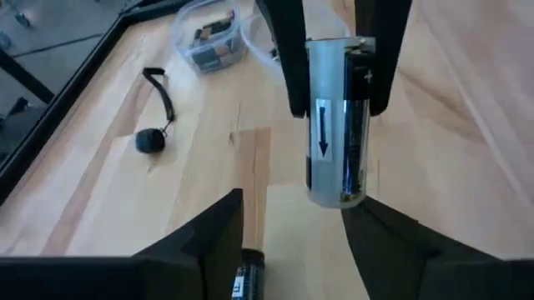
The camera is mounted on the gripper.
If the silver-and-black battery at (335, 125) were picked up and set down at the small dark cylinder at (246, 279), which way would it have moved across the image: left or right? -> left
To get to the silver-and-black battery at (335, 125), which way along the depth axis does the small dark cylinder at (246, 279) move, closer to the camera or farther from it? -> closer
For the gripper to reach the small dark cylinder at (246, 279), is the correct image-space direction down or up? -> down
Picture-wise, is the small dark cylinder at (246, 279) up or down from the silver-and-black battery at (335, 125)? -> down
